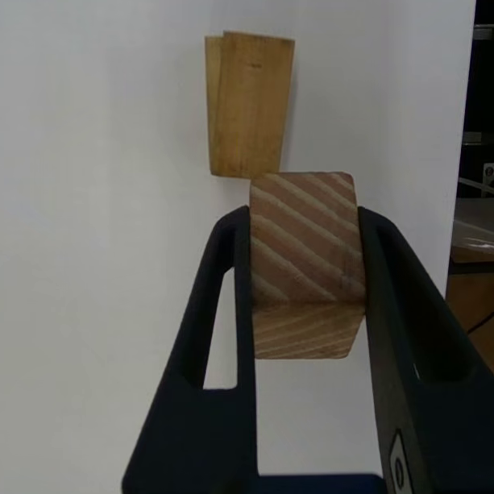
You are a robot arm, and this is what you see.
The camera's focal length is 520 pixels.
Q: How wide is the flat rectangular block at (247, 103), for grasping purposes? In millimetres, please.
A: approx. 36mm
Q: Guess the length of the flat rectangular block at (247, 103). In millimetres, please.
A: approx. 61mm
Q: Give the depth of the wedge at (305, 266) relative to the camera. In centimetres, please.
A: approx. 11.1cm
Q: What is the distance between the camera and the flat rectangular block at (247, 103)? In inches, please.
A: approx. 8.9in
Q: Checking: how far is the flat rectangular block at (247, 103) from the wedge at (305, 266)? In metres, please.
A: approx. 0.134m
